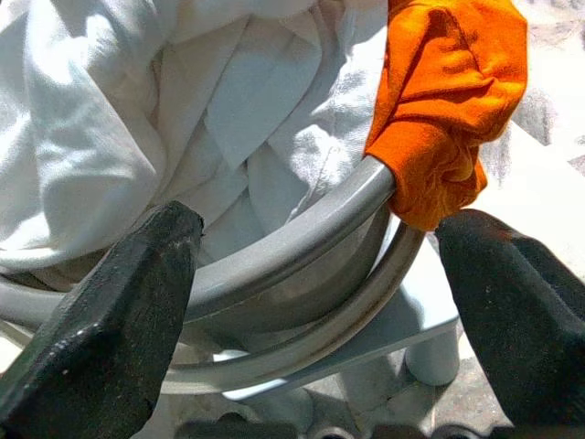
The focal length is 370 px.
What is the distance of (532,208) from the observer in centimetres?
70.6

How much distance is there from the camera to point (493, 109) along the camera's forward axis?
137mm

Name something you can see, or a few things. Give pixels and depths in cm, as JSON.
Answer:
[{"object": "orange cloth", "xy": [448, 110], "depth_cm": 13.8}, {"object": "grey basket", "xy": [302, 233], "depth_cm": 12.7}]

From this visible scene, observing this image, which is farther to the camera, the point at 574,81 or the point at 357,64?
the point at 574,81

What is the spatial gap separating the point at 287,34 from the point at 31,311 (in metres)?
0.160

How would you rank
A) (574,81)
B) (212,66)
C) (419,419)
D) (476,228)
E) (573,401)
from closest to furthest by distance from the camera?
(573,401), (476,228), (212,66), (419,419), (574,81)

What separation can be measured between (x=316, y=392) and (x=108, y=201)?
580 millimetres

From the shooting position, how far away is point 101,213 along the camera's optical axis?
5.74 inches

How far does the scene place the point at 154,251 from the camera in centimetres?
7.2

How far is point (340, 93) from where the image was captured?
152 millimetres

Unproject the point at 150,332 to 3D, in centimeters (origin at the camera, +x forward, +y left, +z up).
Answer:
(6.9, 2.8, -2.4)

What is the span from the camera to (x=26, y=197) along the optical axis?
0.484ft

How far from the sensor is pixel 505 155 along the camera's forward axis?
30.88 inches

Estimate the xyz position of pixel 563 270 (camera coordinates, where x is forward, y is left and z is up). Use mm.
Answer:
(68, -50, -11)

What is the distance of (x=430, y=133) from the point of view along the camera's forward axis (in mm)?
138

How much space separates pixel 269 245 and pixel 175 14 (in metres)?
0.095

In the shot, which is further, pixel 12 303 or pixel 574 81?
pixel 574 81

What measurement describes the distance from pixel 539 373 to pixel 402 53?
122mm
